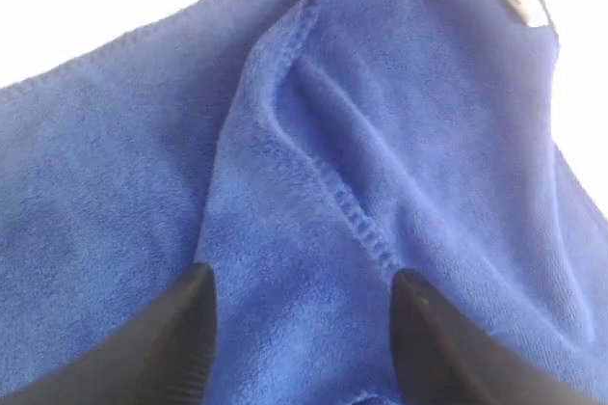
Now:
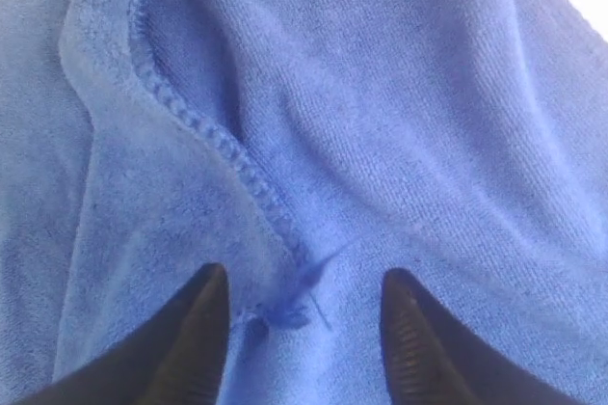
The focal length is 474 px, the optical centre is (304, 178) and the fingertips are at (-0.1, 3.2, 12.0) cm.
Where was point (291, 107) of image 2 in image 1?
[408, 218]
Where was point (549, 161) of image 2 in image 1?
[567, 278]
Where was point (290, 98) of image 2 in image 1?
[409, 212]
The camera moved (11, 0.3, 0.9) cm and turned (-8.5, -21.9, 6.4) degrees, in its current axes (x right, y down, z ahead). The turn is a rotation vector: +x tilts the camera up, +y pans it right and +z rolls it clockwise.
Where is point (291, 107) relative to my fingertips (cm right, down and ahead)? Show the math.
Same point in image 1: (408, 218)
Lens distortion: small
With the camera's turn undone = (408, 218) rotated by (8.5, 21.9, -6.4) degrees = (628, 122)
Shift in x = 628 - 291 = 337 px
Pixels from centre = 628 - 304 = 324 px
Depth = (focal length × move right - pixels from centre × move ahead) / shift = (474 × 11 - 324 × 0.9) / 337 = (5214 - 291.6) / 337 = 4922.4 / 337 = 14.6 cm
Right of the camera = (x - centre x) × depth / focal length = (291 - 304) × 14.6 / 474 = -0.4 cm
Down from the camera = (y - centre y) × depth / focal length = (107 - 178) × 14.6 / 474 = -2.2 cm
Offset = (right, down, depth) - fingertips = (-0.4, -2.2, 14.6) - (-0.1, 3.2, 12.0) = (-0.3, -5.4, 2.6) cm
Between the fingers? no
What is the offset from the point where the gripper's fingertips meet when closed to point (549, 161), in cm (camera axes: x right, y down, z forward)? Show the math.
Same point in image 1: (567, 278)
Lens distortion: small
With the camera's turn undone = (567, 278) rotated by (8.5, 21.9, -6.4) degrees = (888, 177)
Shift in x = 888 - 549 = 339 px
Pixels from centre = 888 - 304 = 584 px
Depth = (focal length × move right - pixels from centre × move ahead) / shift = (474 × 11 - 584 × 0.9) / 339 = (5214 - 525.6) / 339 = 4688.4 / 339 = 13.8 cm
Right of the camera = (x - centre x) × depth / focal length = (549 - 304) × 13.8 / 474 = 7.1 cm
Down from the camera = (y - centre y) × depth / focal length = (161 - 178) × 13.8 / 474 = -0.5 cm
Offset = (right, down, depth) - fingertips = (7.1, -0.5, 13.8) - (-0.1, 3.2, 12.0) = (7.2, -3.7, 1.8) cm
Between the fingers? no
